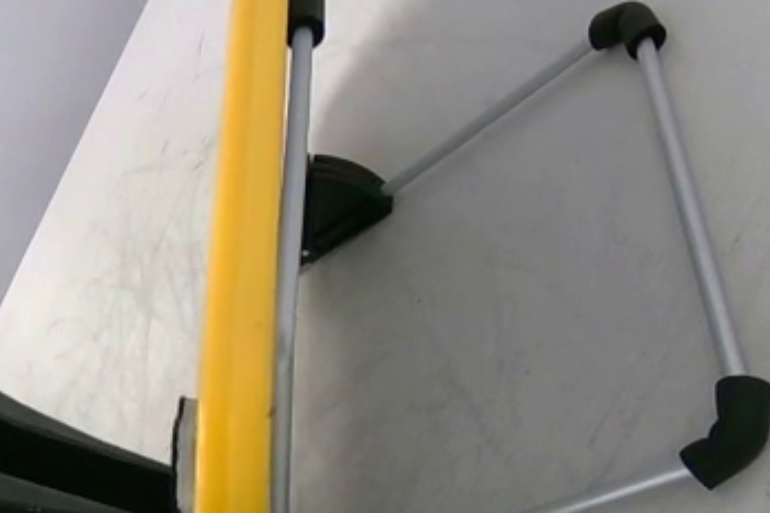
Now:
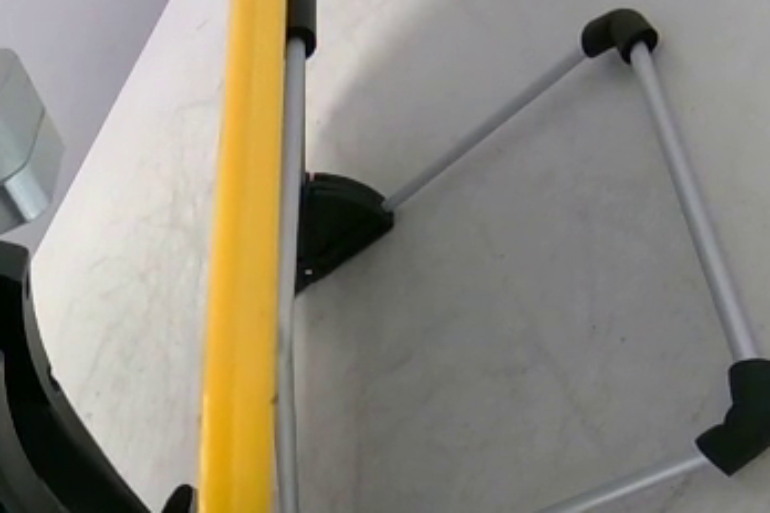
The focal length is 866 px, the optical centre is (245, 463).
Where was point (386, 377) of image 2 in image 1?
[381, 367]
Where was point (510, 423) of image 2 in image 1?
[502, 420]
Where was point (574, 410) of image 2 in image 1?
[565, 410]
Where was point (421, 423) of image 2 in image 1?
[414, 415]
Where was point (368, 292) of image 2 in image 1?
[365, 280]
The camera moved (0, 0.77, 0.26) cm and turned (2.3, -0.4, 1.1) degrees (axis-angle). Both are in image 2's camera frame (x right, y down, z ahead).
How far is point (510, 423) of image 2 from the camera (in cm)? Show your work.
Same point in image 1: (502, 420)
Lens distortion: small
Without the rotation = (502, 420) rotated by (-2.3, 0.4, -1.1) degrees = (508, 450)
Disparity in y = 450 − 423 = 27 px
Pixels from centre = 450 − 463 = -13 px
Depth = (focal length × move down − pixels from centre × move ahead) / disparity = (866 × 0.77 − (-13) × 0.26) / 27 = (666.82 − (-3.38)) / 27 = 670.2 / 27 = 24.8 cm
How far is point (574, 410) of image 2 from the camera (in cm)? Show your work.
Same point in image 1: (565, 410)
Lens distortion: small
Without the rotation = (565, 410) rotated by (-2.3, 0.4, -1.1) degrees = (571, 439)
Disparity in y = 439 − 410 = 29 px
Pixels from centre = 439 − 463 = -24 px
Depth = (focal length × move down − pixels from centre × move ahead) / disparity = (866 × 0.77 − (-24) × 0.26) / 29 = (666.82 − (-6.24)) / 29 = 673.06 / 29 = 23.2 cm
